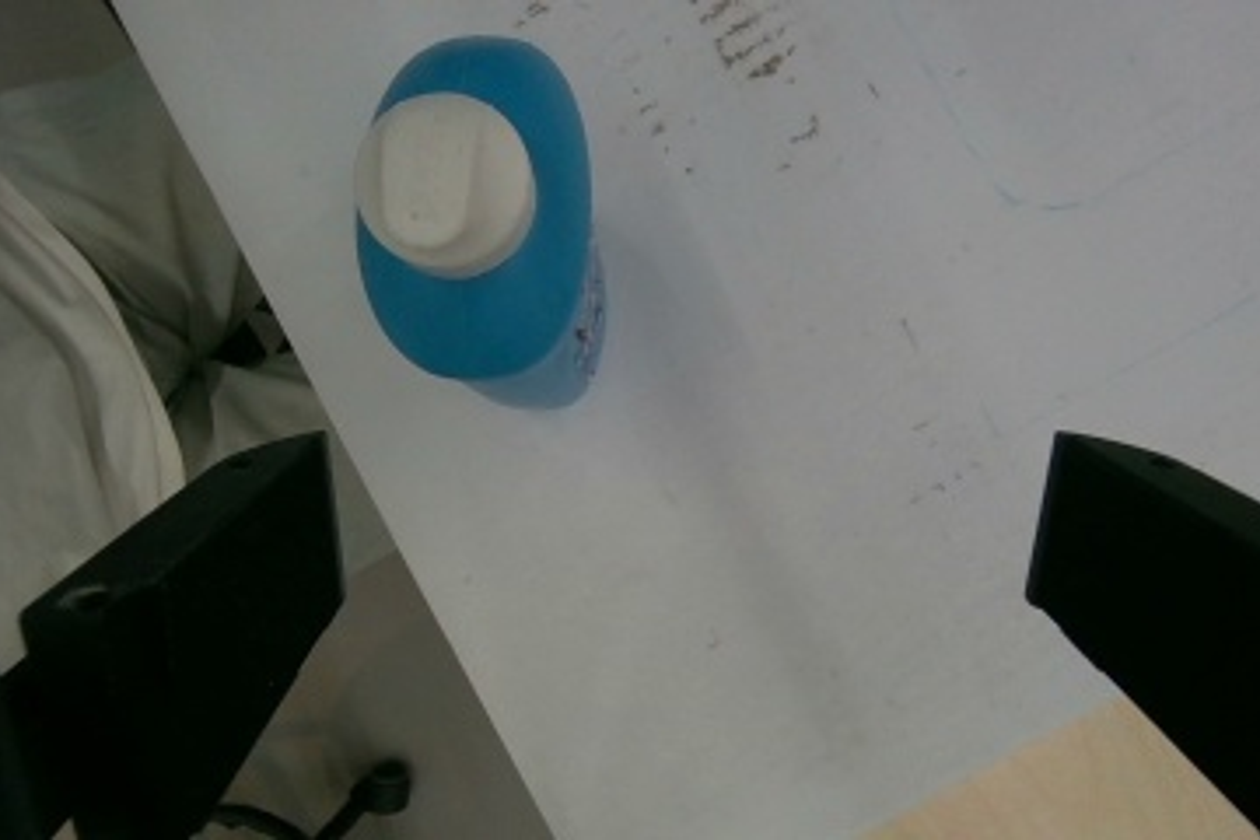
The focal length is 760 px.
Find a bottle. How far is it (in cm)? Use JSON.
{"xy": [477, 260], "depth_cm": 14.2}
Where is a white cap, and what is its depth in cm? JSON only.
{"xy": [442, 173], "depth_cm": 13.1}
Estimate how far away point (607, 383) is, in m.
0.33
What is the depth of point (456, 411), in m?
0.33
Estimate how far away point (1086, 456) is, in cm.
8.8
